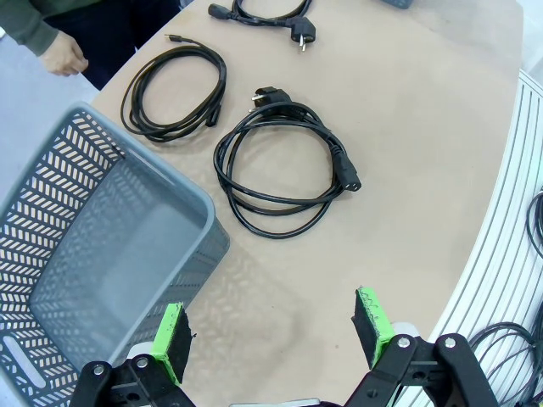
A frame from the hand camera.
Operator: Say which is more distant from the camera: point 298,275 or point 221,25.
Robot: point 221,25
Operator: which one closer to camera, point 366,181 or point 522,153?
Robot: point 366,181
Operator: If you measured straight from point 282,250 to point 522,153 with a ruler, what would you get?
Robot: about 0.600 meters
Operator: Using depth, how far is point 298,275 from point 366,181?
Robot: about 0.142 meters
